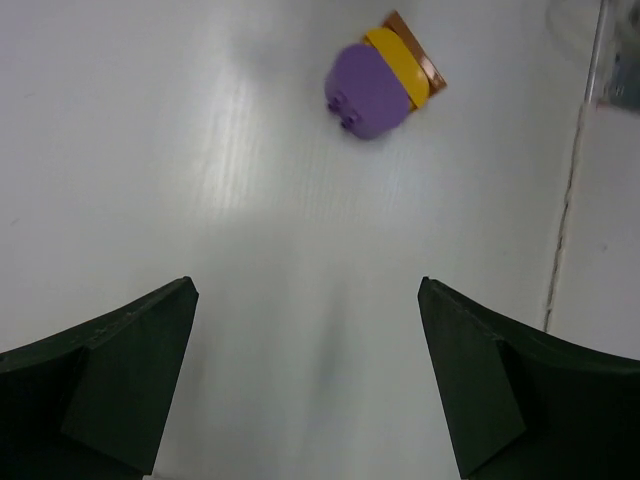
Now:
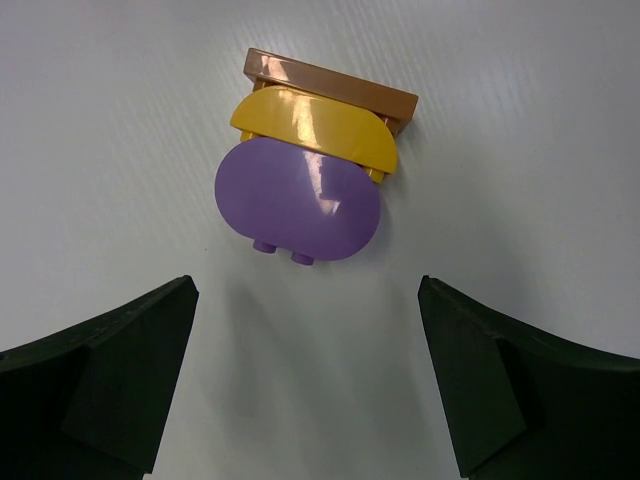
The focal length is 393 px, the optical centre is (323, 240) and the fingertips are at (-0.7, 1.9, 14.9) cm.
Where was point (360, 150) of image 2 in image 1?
[411, 87]
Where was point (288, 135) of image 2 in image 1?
[385, 55]
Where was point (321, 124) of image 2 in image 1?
[401, 62]
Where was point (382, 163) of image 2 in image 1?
[417, 100]
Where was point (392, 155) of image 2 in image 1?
[422, 100]
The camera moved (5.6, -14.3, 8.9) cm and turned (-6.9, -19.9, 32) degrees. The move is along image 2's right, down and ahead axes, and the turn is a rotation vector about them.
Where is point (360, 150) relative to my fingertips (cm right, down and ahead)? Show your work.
Same point in image 1: (411, 87)
Lens distortion: small
Corrected for the turn = (411, 87) rotated by (6.9, 19.9, -32) degrees = (442, -59)
Parallax in y = -59 - 150 = -209 px
Pixels from centre = -59 - 240 = -299 px
Depth = (focal length * move down - pixels from centre * move ahead) / parallax = (393 * (-14.3) - (-299) * 8.9) / (-209) = (-5619.9 - (-2661.1)) / (-209) = -2958.8 / (-209) = 14.2 cm
Right of the camera = (x - centre x) * depth / focal length = (360 - 323) * 14.2 / 393 = 1.3 cm
Down from the camera = (y - centre y) * depth / focal length = (150 - 240) * 14.2 / 393 = -3.3 cm
From the fingertips = (right, down, depth) - fingertips = (1.3, -3.3, 14.2) - (-0.7, 1.9, 14.9) = (2.0, -5.2, -0.7) cm
Is that point where the fingertips would close? no
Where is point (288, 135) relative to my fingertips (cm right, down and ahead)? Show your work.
Same point in image 1: (385, 55)
Lens distortion: small
Corrected for the turn = (385, 55) rotated by (6.9, 19.9, -32) degrees = (396, -67)
Parallax in y = -67 - 135 = -202 px
Pixels from centre = -67 - 240 = -307 px
Depth = (focal length * move down - pixels from centre * move ahead) / parallax = (393 * (-14.3) - (-307) * 8.9) / (-202) = (-5619.9 - (-2732.3)) / (-202) = -2887.6 / (-202) = 14.3 cm
Right of the camera = (x - centre x) * depth / focal length = (288 - 323) * 14.3 / 393 = -1.3 cm
Down from the camera = (y - centre y) * depth / focal length = (135 - 240) * 14.3 / 393 = -3.8 cm
From the fingertips = (right, down, depth) - fingertips = (-1.3, -3.8, 14.3) - (-0.7, 1.9, 14.9) = (-0.6, -5.7, -0.6) cm
Is that point where the fingertips would close? no
